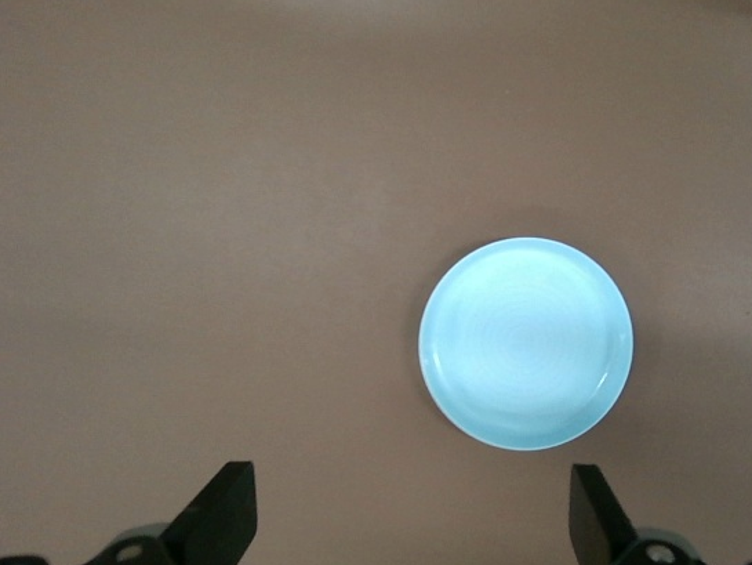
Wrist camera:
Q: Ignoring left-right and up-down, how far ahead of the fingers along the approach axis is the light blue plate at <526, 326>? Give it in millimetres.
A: ~315 mm
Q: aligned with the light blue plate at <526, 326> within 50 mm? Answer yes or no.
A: no
